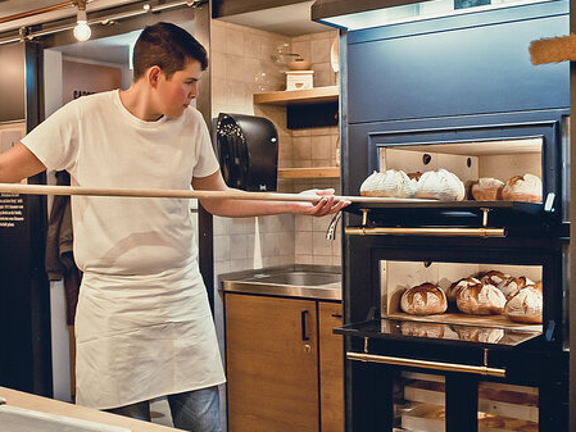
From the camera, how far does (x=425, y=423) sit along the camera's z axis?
2.90 m

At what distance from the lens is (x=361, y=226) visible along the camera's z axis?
2808mm

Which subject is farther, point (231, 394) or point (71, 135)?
point (231, 394)

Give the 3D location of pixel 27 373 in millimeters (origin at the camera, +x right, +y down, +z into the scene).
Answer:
(-1560, 947, 4765)

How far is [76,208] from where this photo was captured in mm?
2221

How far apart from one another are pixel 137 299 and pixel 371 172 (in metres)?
1.20

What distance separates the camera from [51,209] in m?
4.51

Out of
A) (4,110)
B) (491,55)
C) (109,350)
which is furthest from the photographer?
(4,110)

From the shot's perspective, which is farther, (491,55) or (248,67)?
(248,67)

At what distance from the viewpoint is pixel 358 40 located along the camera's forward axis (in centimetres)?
305

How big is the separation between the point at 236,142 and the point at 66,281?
165cm

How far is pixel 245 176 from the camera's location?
3697 millimetres

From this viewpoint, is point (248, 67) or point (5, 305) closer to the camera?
point (248, 67)

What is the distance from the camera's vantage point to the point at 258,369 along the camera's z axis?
12.5ft

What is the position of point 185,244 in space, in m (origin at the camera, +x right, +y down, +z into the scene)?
(-0.29, 0.08, 2.27)

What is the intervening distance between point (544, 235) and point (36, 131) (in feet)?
5.30

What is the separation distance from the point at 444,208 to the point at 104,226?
1.03 m

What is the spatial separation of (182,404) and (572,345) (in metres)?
1.09

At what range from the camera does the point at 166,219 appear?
221 cm

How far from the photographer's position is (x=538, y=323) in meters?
2.67

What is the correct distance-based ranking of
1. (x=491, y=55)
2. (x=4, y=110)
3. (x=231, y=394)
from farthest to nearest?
1. (x=4, y=110)
2. (x=231, y=394)
3. (x=491, y=55)

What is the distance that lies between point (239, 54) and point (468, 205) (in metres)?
1.99

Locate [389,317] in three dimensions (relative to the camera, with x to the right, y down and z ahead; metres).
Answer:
(0.39, 0.39, 3.00)
